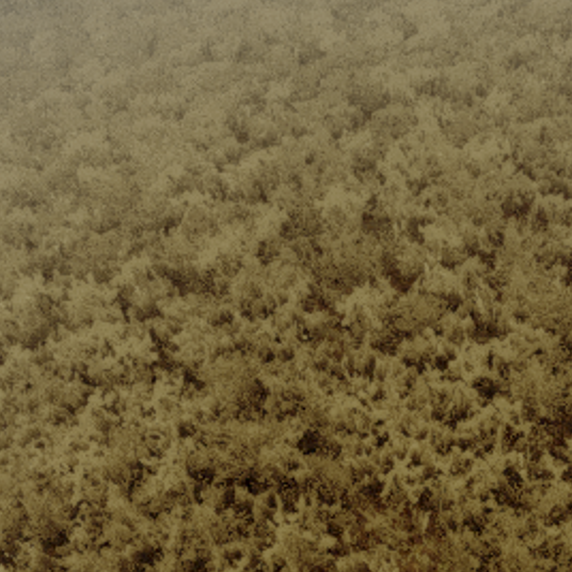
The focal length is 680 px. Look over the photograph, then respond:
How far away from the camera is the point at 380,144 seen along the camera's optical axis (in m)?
9.47

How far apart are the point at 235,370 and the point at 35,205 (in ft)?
17.3

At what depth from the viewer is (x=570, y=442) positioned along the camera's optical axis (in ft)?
17.9

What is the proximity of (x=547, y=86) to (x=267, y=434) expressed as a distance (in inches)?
275

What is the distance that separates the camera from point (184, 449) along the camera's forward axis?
612 cm

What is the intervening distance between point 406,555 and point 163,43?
10.3 metres

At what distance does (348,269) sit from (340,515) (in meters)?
2.83

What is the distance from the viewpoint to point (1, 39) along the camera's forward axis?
14.1 meters

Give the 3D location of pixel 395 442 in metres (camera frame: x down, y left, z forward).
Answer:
(1.35, -0.97, 5.97)

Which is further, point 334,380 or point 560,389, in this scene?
point 334,380

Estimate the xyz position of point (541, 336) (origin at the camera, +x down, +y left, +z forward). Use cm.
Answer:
(47, -244, 643)

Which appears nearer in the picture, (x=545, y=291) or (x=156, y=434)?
(x=156, y=434)

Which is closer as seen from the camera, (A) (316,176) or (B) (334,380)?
(B) (334,380)

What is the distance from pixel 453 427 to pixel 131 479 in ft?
9.83

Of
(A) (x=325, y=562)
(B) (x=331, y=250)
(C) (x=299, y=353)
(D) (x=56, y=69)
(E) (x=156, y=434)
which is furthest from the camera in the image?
(D) (x=56, y=69)

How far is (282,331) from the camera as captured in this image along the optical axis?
288 inches

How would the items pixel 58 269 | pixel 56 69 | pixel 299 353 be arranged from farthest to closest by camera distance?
pixel 56 69
pixel 58 269
pixel 299 353

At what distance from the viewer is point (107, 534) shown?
5670mm

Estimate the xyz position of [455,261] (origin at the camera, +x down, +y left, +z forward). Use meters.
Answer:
(-0.29, -1.94, 7.67)

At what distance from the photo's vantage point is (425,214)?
823 cm

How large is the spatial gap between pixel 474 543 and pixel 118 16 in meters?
13.7

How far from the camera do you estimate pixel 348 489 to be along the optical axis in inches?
232

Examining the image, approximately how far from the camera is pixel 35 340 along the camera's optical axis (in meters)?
8.21
